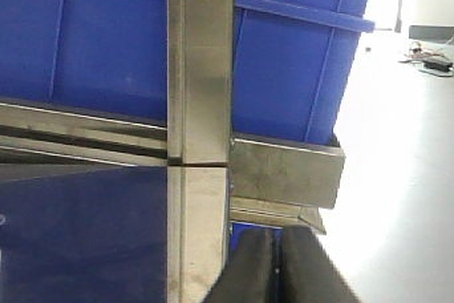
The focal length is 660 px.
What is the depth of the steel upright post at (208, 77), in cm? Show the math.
Physical size ≈ 6.3 cm
Opposite edges: (167, 77), (231, 77)
Size in the image = 231 - 167 = 64 px
Distance = focal length * physical size / size in the image = 660 * 6.3 / 64 = 65.0 cm
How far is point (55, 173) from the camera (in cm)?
62.7
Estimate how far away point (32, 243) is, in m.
0.504
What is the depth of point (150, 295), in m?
0.449
